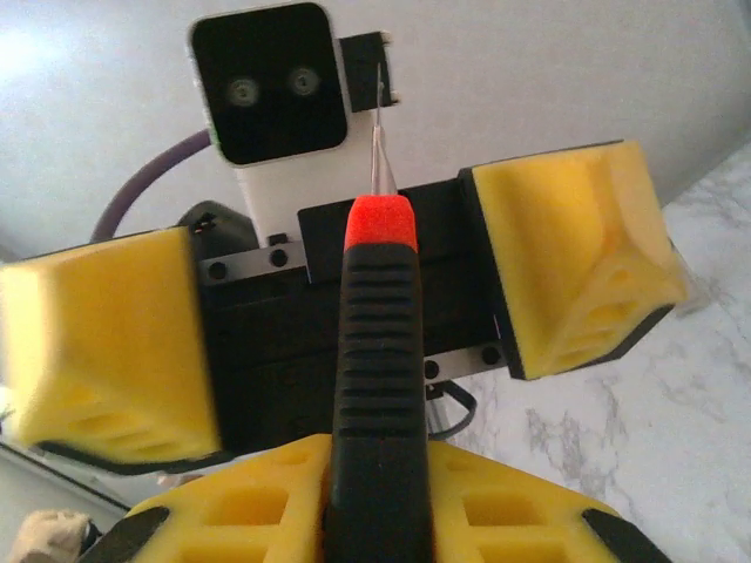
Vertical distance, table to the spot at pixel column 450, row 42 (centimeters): 37
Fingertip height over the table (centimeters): 41
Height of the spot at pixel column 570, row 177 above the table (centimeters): 43
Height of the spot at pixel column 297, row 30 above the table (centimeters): 48
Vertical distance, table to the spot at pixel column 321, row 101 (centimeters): 46
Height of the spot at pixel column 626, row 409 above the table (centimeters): 0
